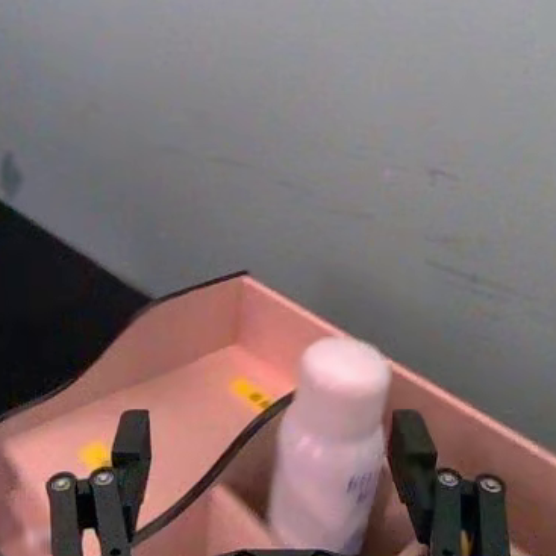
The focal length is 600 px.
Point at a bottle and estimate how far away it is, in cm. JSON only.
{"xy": [329, 459], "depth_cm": 23.1}
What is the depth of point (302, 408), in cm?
23.6
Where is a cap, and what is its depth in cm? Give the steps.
Location: (346, 376)
Opposite edges: (333, 437), (351, 338)
Apparent span = √((351 - 333)² + (437 - 338)²) = 101 px
Physical span ≈ 3.9 cm
Distance = focal length · physical span / apparent span = 600 · 3.9 / 101 = 23.2 cm
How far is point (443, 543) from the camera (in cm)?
12.2
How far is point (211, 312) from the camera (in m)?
0.40
